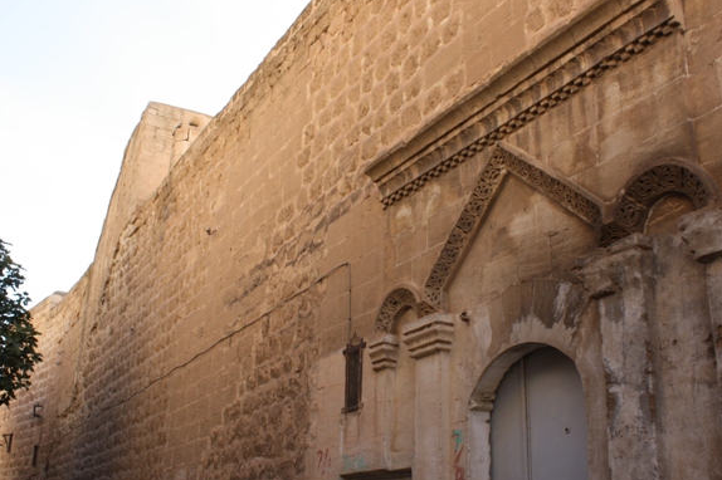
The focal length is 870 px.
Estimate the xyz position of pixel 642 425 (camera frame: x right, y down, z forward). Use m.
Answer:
(1.18, 0.78, 3.60)

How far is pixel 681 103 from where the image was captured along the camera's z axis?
3866 mm

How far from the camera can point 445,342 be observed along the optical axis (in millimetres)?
5117

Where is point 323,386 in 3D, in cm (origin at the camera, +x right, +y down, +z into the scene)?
(-28, 110, 645)

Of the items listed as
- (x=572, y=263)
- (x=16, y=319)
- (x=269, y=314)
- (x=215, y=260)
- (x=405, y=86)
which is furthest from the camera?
(x=16, y=319)

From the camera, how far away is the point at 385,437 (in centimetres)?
551

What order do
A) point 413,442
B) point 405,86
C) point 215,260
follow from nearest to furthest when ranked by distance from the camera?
point 413,442
point 405,86
point 215,260

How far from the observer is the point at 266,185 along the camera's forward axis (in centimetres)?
849

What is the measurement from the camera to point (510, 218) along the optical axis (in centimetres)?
484

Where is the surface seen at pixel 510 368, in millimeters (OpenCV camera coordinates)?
(835, 723, 4820)

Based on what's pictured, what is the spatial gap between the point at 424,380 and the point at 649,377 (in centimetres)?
180

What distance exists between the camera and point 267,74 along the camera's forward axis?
886cm

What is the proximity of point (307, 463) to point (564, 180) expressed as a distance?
3205 mm

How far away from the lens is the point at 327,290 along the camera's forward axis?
6.75 m

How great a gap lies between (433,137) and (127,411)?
789 cm

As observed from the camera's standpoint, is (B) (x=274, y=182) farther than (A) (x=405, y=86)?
Yes

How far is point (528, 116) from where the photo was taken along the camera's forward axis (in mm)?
4785

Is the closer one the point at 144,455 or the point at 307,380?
the point at 307,380

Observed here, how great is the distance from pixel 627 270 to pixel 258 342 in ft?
15.2

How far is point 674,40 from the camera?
397 centimetres

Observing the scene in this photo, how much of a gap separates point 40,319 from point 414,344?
56.8 ft

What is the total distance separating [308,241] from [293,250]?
33cm

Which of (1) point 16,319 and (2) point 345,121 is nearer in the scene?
(2) point 345,121
